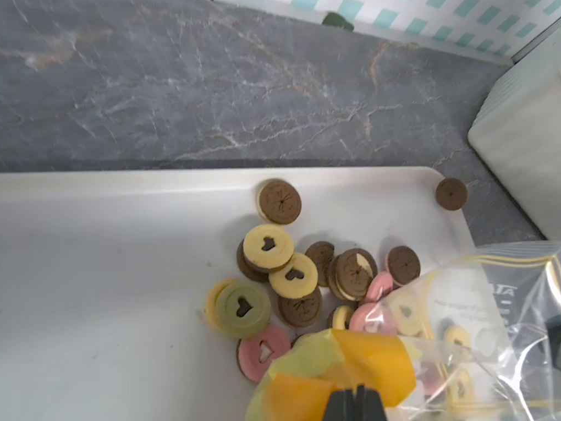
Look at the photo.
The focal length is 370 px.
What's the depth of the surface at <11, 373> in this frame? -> Around 18.5 cm.
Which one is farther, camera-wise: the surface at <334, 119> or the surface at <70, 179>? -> Farther: the surface at <334, 119>
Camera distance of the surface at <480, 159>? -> Depth: 41.6 cm.
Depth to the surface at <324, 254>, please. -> Estimated at 26.0 cm.
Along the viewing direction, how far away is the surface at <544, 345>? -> The surface at <544, 345> sits about 15.1 cm away.
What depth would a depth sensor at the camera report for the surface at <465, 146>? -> The surface at <465, 146> sits about 41.2 cm away.
